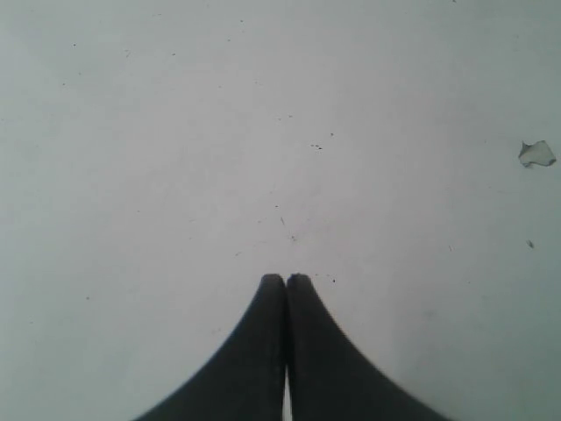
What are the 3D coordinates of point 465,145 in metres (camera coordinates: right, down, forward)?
(0.124, -0.030, 0.288)

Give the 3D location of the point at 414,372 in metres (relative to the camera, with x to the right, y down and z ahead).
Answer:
(0.069, 0.092, 0.222)

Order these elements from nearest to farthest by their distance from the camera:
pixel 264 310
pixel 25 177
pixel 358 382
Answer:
pixel 358 382 < pixel 264 310 < pixel 25 177

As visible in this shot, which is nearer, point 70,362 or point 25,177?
point 70,362

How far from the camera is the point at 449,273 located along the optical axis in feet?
0.819

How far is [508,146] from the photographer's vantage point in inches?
11.06

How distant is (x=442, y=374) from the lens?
0.219 m

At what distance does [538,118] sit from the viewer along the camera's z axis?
28.2 centimetres

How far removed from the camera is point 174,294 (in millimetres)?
272

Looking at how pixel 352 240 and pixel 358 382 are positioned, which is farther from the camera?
pixel 352 240

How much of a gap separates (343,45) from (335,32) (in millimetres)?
21

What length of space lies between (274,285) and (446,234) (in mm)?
186

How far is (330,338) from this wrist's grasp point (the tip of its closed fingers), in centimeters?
3.8

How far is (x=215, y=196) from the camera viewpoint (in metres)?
0.314

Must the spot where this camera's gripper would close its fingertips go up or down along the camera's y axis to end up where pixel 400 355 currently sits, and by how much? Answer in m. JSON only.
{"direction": "down", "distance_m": 0.054}

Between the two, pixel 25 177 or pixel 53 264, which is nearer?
pixel 53 264

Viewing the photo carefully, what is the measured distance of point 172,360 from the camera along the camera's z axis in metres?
0.245

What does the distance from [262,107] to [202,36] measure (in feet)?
0.472

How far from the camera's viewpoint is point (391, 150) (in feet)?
0.988

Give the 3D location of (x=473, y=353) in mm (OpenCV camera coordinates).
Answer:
(100, 83, 223)

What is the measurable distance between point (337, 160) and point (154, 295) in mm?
153

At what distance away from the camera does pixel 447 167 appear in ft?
0.933

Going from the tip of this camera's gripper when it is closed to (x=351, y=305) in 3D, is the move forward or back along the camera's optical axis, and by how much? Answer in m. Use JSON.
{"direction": "forward", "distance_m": 0.129}

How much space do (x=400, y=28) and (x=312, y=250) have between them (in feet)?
0.702

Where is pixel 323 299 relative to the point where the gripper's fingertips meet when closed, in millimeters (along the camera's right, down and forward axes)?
(25, 32, 133)

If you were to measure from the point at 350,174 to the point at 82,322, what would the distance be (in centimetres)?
19.6

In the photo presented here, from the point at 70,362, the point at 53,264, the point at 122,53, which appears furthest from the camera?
the point at 122,53
